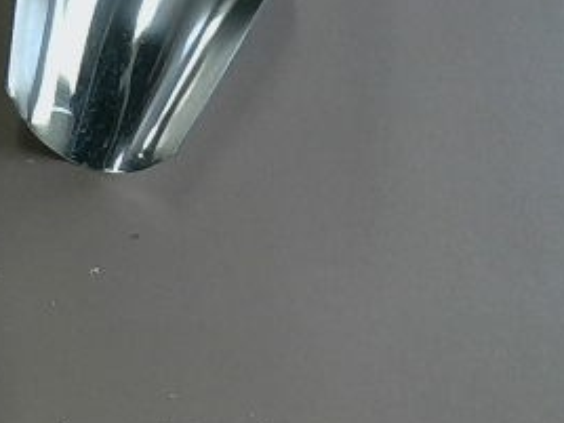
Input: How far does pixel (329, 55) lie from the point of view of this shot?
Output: about 397 mm
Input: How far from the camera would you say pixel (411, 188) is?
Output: about 395 mm
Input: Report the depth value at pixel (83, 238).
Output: about 374 mm
